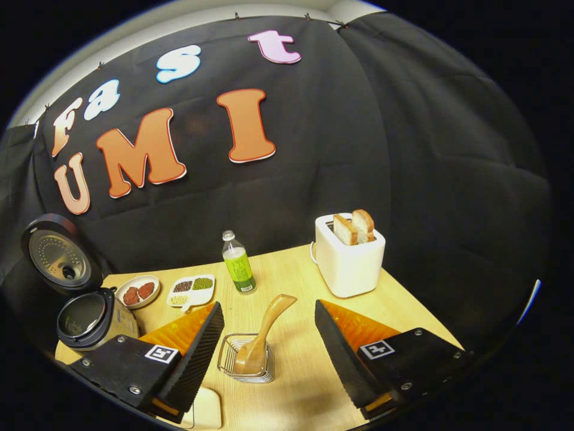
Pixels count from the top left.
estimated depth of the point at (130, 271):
67.3 centimetres
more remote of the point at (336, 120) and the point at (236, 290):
the point at (336, 120)
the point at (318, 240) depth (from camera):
51.7 centimetres
